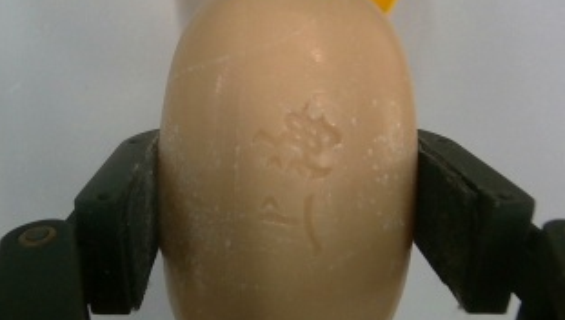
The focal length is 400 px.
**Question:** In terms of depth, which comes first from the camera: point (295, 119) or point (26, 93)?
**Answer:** point (295, 119)

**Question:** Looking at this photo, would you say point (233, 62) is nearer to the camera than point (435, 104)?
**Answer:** yes

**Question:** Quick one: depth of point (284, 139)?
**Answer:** about 69 millimetres

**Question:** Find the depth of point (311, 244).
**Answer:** about 72 millimetres

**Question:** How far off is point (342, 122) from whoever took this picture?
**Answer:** about 70 millimetres

